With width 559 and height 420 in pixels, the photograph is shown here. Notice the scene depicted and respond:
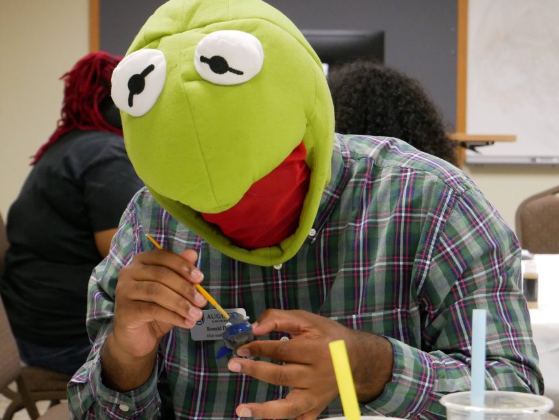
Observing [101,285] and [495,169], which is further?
[495,169]

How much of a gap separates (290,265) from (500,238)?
0.88ft

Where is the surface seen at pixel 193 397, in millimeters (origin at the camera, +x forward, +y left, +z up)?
(1071, 115, -249)

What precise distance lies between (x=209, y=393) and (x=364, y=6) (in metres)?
4.38

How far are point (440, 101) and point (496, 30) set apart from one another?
22.2 inches

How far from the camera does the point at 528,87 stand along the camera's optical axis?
5033 millimetres

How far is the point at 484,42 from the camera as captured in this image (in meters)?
5.05

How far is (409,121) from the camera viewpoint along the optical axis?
1.97m

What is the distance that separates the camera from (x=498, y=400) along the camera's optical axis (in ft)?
2.01

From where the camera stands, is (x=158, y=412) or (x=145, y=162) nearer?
(x=145, y=162)

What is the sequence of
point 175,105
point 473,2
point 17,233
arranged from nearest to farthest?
point 175,105 → point 17,233 → point 473,2

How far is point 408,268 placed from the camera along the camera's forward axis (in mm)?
1026

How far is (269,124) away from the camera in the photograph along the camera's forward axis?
80 cm

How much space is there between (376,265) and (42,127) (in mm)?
4556

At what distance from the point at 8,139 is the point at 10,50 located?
0.57 m

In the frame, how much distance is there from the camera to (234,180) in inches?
31.5

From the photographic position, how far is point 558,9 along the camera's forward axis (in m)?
5.01

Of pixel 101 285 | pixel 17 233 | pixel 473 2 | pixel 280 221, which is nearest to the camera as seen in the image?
pixel 280 221

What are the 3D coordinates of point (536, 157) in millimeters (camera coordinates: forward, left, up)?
(5031, -1597, 325)

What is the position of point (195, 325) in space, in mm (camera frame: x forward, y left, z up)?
(1069, 112, -154)

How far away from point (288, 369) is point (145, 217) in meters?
0.45

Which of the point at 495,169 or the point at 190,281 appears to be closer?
the point at 190,281

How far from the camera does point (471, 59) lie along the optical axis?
5064mm
